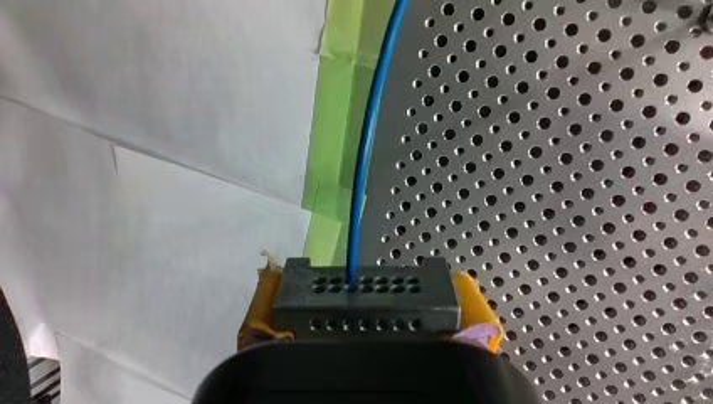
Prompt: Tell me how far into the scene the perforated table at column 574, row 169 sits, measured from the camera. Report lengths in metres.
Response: I'd estimate 0.347 m.

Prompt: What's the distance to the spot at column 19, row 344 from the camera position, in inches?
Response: Roughly 22.3 in from the viewpoint.

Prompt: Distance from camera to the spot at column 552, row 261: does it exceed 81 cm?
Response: No

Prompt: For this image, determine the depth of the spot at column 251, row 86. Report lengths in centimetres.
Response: 39.8 cm.

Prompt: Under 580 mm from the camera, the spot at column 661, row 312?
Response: Yes

